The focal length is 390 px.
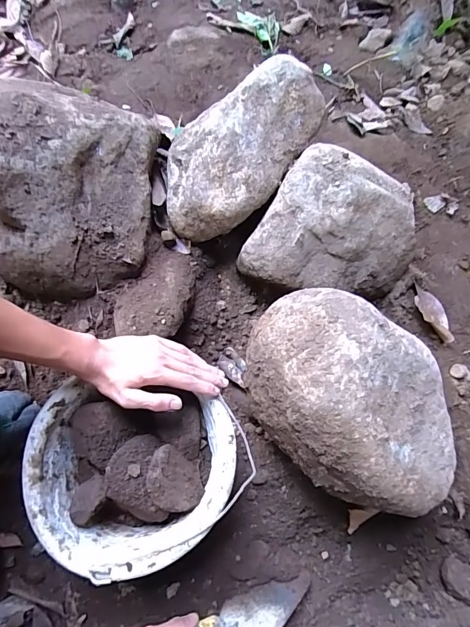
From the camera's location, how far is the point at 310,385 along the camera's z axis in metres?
0.412

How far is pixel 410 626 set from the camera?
523 mm

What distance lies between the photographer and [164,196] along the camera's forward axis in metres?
0.642

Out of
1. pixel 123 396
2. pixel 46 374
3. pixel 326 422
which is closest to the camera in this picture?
pixel 326 422

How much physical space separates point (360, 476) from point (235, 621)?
298 mm

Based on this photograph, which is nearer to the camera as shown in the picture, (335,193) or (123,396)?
(123,396)

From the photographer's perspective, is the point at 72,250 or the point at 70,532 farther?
the point at 72,250

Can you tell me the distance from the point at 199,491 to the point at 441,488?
28.9 cm

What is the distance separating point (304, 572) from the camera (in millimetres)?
553

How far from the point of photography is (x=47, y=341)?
41.1 cm

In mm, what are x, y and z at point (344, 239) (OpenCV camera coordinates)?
(151, -102, 534)

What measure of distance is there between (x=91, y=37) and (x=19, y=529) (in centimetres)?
97.3

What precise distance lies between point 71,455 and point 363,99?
2.700 ft

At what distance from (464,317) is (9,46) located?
1.067m

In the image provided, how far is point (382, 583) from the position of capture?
0.557m

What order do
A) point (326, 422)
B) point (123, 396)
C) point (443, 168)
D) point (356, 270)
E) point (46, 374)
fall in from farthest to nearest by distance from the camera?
point (443, 168)
point (46, 374)
point (356, 270)
point (123, 396)
point (326, 422)

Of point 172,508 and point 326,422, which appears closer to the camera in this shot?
point 326,422

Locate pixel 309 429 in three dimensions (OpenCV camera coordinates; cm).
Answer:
(8.1, 12.7, 42.2)

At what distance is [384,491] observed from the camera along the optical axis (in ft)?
1.365

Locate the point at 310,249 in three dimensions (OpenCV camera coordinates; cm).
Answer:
(10.7, -9.0, 54.6)

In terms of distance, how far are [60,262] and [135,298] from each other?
0.123 m

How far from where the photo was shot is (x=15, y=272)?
0.601m

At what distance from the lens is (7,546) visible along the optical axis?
52.8 centimetres
